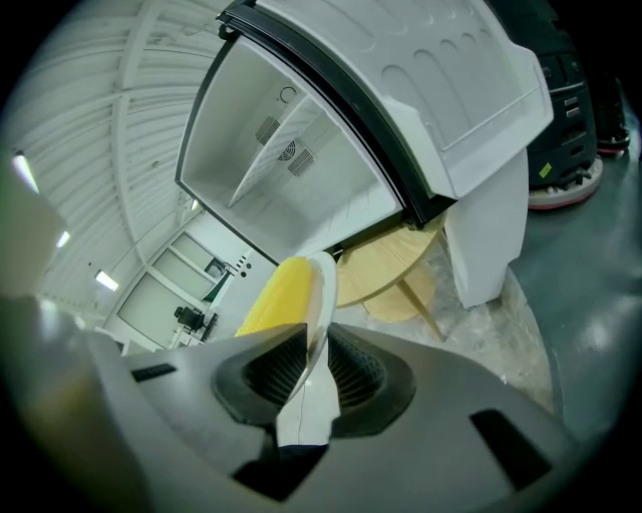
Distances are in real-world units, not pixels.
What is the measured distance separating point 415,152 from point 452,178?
5.6cm

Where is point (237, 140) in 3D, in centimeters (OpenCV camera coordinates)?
(-26.6, -36.8, 38.7)

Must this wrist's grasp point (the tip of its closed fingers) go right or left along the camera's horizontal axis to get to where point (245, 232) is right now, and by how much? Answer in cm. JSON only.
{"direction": "left", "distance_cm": 21.3}

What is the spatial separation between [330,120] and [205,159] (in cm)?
36.5

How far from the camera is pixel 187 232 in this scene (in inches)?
162.88

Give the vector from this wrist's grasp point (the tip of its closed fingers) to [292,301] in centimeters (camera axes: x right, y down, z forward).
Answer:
(-1.7, -1.2, 2.2)

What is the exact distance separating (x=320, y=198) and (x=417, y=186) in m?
0.365

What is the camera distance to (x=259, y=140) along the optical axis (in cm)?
39.7

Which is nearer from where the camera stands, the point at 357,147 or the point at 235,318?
the point at 357,147

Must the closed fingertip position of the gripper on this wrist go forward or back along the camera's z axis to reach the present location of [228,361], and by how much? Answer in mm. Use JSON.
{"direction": "back", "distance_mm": 53}

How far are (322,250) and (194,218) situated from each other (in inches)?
237.10

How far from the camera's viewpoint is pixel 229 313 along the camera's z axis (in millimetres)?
2238

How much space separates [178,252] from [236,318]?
141.73 inches

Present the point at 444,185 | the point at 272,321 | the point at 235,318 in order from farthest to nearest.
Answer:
the point at 235,318
the point at 444,185
the point at 272,321

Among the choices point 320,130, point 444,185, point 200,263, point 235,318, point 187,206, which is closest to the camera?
point 444,185

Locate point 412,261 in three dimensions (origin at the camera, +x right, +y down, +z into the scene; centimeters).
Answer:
(16.1, 1.1, 23.8)

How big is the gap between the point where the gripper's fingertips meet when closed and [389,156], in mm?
217

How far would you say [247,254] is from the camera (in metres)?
2.713

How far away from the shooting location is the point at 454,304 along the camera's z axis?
2.122 feet

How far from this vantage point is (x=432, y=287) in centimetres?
55.6

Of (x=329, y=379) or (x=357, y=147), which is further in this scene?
(x=329, y=379)

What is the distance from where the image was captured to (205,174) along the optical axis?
14.29 inches

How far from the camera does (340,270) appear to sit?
0.371 meters

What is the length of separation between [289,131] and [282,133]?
0.115 ft

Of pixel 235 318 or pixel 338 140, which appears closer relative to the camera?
pixel 338 140

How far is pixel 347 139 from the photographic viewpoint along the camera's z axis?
13.96 inches

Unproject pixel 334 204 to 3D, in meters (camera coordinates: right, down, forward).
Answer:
(0.052, -0.172, 0.510)
